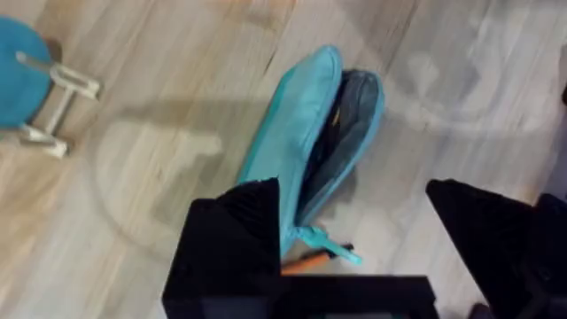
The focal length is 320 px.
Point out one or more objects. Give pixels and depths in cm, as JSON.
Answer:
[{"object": "wooden stand", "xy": [59, 112], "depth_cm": 32.4}, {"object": "bag", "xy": [309, 141], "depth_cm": 29.0}]

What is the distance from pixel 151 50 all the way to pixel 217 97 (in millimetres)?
84

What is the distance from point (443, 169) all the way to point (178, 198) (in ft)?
1.07

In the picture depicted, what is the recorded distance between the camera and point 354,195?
39.1 centimetres

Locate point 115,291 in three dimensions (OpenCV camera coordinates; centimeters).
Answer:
(-17.7, 13.7, 34.5)

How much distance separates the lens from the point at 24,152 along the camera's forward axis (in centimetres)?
32.5

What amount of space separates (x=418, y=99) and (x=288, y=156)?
21.5 cm

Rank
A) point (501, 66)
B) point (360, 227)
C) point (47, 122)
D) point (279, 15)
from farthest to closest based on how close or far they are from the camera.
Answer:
point (501, 66)
point (360, 227)
point (279, 15)
point (47, 122)

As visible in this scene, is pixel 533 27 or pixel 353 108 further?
pixel 533 27

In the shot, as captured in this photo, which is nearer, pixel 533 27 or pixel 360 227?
pixel 360 227

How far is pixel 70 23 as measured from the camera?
0.33m

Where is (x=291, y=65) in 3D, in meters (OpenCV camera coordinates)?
(0.012, -0.113, 0.373)

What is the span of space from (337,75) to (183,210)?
0.21m

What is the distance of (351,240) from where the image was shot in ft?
1.29

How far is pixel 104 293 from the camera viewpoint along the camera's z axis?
1.124ft

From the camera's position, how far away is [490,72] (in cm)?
42.1

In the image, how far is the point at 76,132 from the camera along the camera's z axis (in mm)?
333

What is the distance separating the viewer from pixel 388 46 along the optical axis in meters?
0.39
